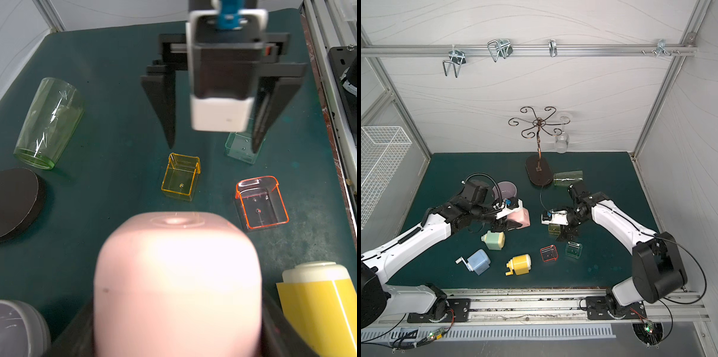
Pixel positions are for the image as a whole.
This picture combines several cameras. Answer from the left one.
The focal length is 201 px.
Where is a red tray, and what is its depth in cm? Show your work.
Position in the image: (260, 203)
Edge pixels: (237, 209), (281, 197)
Span in pixels = √((281 − 237)² + (209 − 197)²) = 46 px
True span ≈ 6.6 cm
Depth = focal length × true span ÷ span in pixels = 201 × 6.6 ÷ 46 = 28.8 cm
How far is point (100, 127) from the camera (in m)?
0.402
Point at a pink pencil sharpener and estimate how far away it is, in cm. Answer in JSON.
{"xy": [178, 278], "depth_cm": 6.4}
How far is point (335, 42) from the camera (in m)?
0.415
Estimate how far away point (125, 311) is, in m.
0.064
